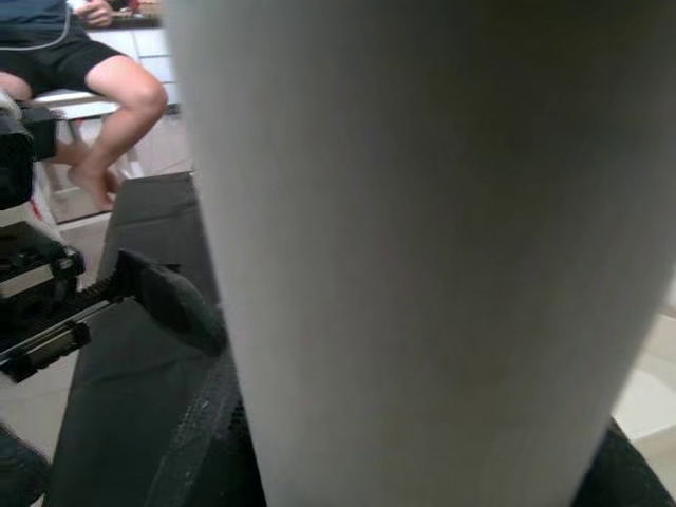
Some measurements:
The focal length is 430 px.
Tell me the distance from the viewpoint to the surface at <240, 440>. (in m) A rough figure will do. 0.06 m
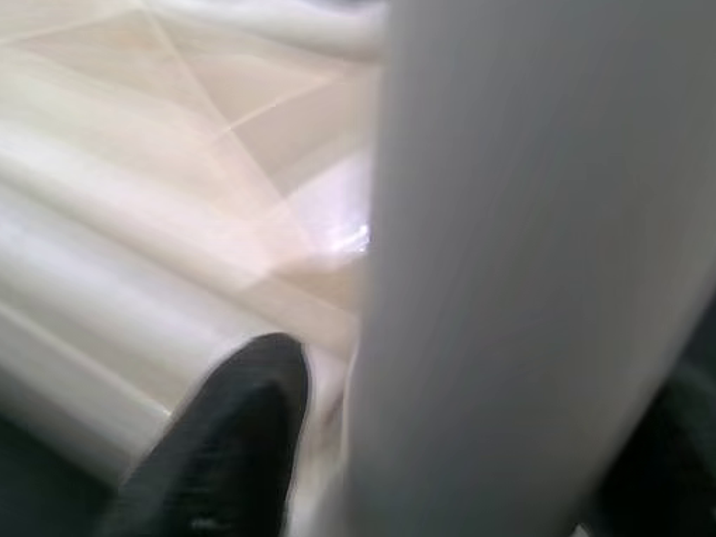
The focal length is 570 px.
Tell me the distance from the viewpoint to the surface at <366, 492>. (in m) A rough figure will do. 0.07 m
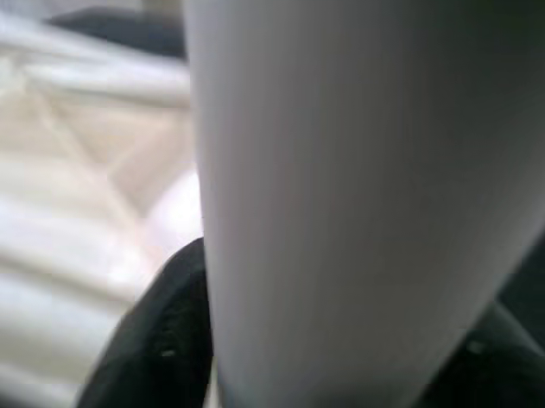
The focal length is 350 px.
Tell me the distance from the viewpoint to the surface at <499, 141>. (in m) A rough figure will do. 0.04 m
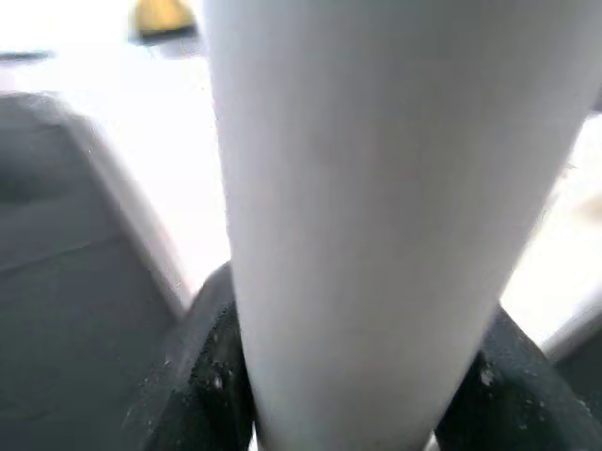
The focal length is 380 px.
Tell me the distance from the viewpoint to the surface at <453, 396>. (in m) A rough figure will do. 0.06 m
